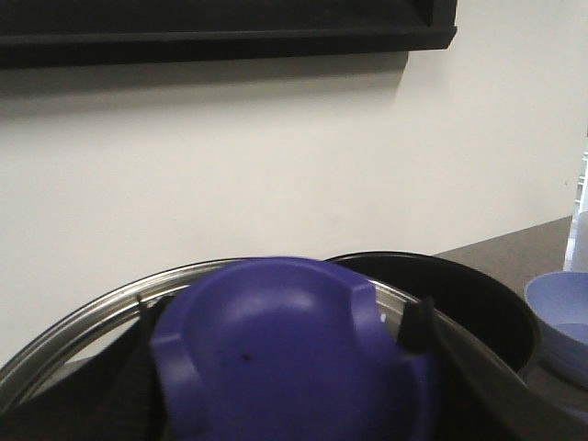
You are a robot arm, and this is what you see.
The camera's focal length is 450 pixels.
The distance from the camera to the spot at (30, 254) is 44.2cm.
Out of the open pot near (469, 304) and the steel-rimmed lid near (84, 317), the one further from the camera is the open pot.
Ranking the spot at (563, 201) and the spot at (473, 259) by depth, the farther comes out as the spot at (563, 201).
